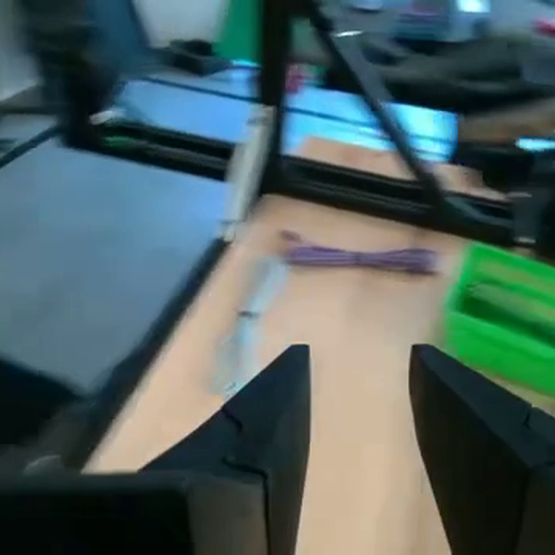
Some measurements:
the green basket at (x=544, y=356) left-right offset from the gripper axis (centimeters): right by 16.7
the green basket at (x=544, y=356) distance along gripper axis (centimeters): 25.3
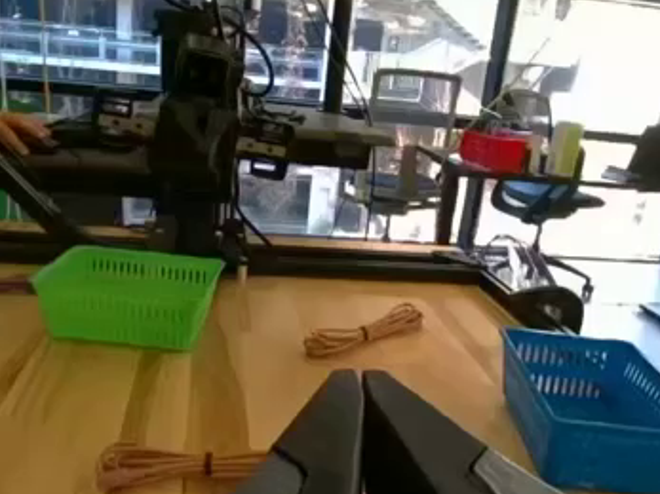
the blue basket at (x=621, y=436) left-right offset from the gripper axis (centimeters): right by 18.2
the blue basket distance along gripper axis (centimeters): 23.0
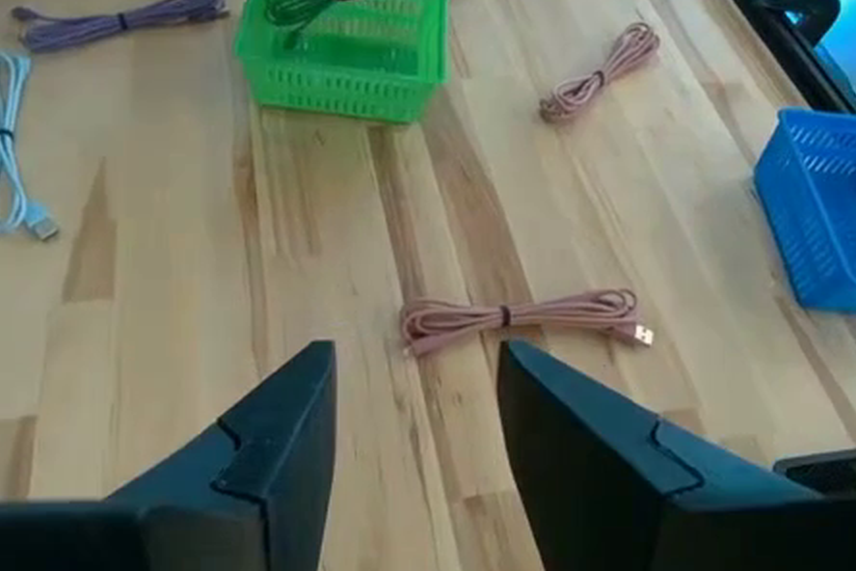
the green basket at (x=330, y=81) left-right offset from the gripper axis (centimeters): left by 3.8
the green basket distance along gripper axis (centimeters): 37.5
